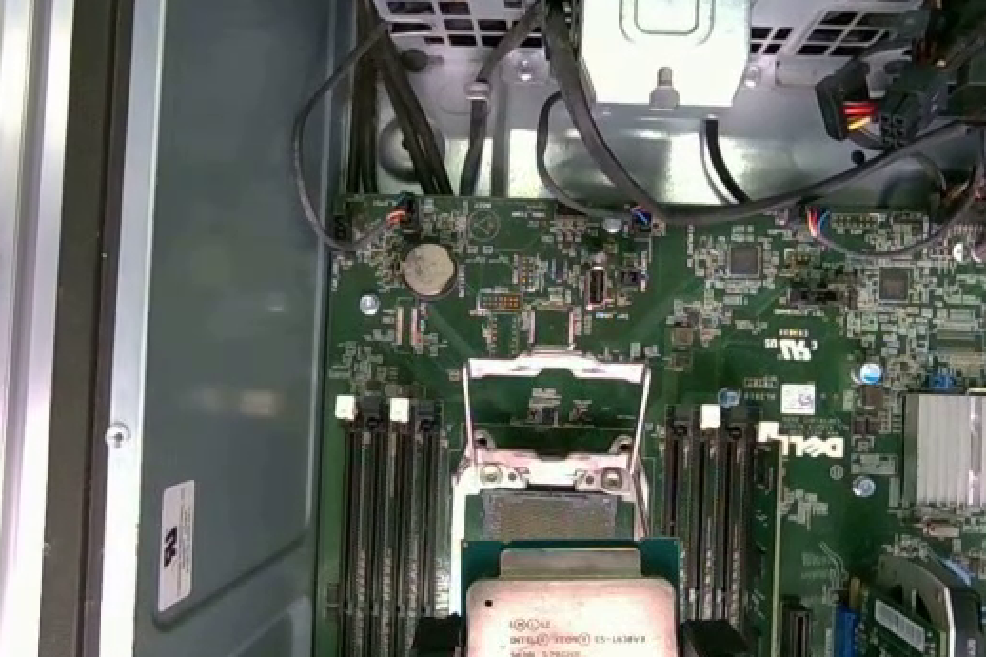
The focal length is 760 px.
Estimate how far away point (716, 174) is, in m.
0.301
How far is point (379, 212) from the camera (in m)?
0.299
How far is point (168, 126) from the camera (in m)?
0.161
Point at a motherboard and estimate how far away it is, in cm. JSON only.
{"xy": [859, 437], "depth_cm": 29.0}
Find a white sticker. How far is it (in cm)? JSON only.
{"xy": [177, 496], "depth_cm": 18.7}
